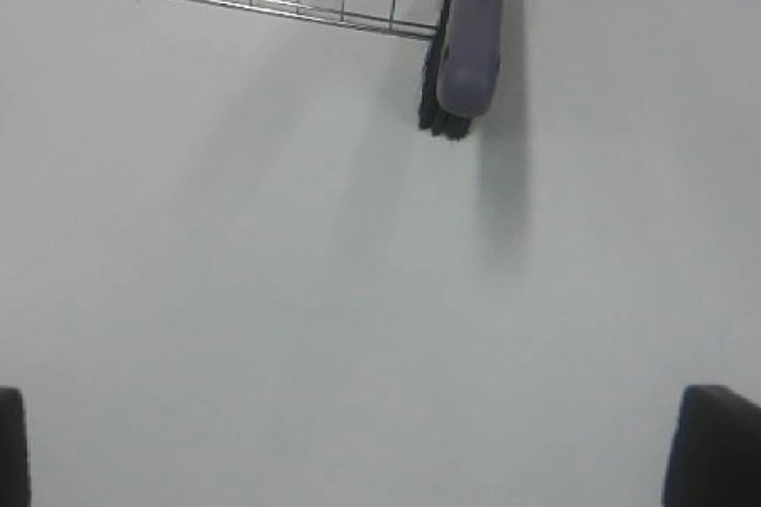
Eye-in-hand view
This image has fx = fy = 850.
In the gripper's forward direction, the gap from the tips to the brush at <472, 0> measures 35cm.
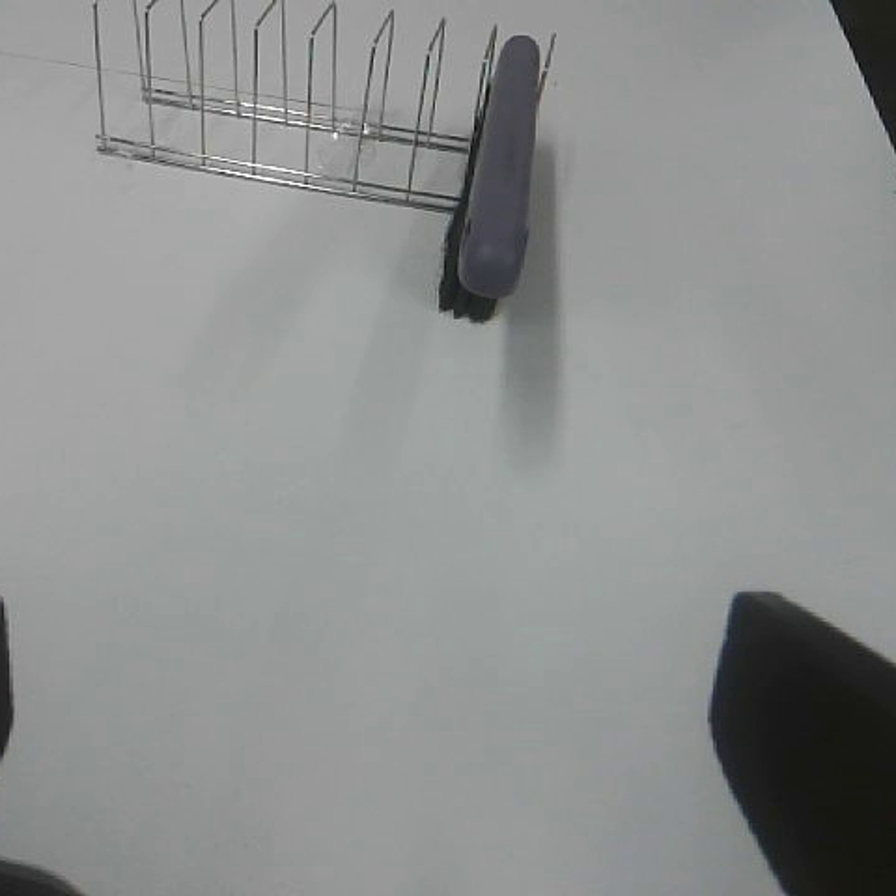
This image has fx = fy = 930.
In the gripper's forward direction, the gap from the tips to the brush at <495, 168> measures 35cm.
